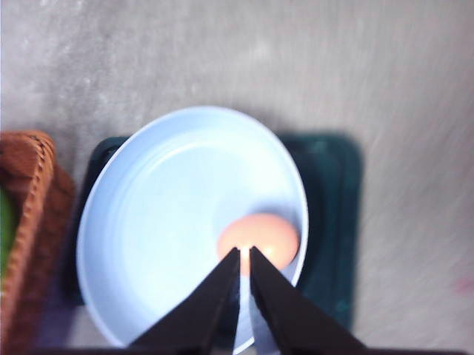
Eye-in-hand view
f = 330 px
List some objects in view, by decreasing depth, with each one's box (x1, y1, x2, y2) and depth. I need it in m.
- green vegetable: [0, 188, 18, 279], 0.342 m
- light blue plate: [77, 106, 308, 354], 0.306 m
- brown wicker basket: [0, 131, 74, 355], 0.292 m
- dark green tray: [64, 135, 362, 328], 0.259 m
- orange oval object: [217, 213, 299, 275], 0.224 m

